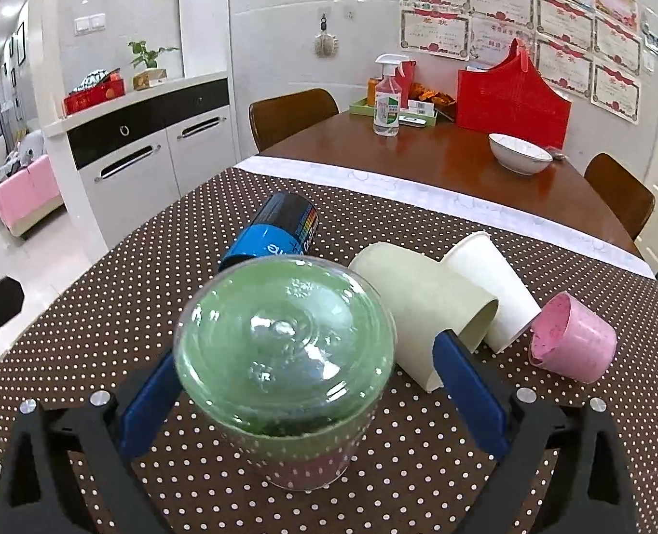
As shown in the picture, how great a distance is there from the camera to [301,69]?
3.694ft

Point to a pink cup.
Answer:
(574, 343)

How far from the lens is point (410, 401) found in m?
0.196

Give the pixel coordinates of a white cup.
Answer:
[489, 285]

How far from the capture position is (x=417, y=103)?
36.42 inches

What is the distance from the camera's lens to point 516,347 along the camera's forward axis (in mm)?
226

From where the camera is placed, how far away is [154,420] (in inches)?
2.87

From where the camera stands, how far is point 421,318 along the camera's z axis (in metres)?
0.174

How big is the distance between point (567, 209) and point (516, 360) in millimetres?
425

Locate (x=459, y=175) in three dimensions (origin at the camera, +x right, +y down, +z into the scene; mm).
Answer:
(254, -173, 516)

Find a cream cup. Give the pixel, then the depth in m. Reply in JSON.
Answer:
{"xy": [422, 309], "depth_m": 0.176}

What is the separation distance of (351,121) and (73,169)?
0.977 metres

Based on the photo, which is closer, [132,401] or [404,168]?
[132,401]

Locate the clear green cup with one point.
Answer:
[284,362]

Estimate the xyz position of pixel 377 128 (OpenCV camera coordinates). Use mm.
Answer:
(130, -355, 703)

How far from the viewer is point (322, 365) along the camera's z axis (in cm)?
7.5

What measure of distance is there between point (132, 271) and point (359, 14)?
48.71 inches

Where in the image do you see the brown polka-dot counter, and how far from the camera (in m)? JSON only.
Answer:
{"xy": [129, 300], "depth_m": 0.259}

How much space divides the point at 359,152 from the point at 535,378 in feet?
1.730

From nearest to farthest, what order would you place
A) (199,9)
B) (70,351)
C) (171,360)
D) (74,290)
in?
(171,360), (70,351), (74,290), (199,9)

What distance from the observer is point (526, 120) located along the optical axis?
2.450ft

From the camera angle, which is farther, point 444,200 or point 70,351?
point 444,200

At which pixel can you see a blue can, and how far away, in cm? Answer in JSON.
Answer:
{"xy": [275, 232], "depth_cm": 24.4}
